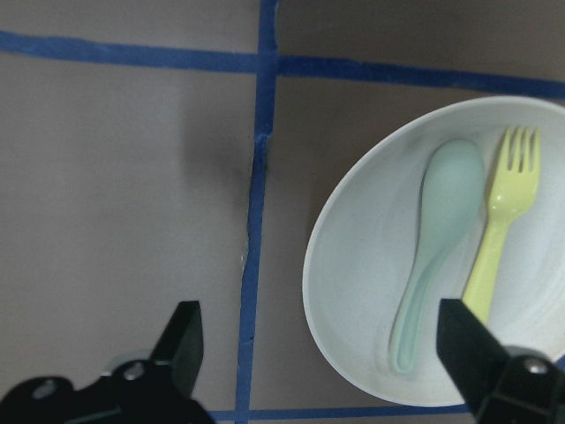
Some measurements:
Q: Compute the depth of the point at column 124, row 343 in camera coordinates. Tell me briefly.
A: About 0.261 meters from the camera.
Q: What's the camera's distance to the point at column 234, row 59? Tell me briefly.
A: It's roughly 0.208 meters from the lens.
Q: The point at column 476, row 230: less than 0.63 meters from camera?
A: yep
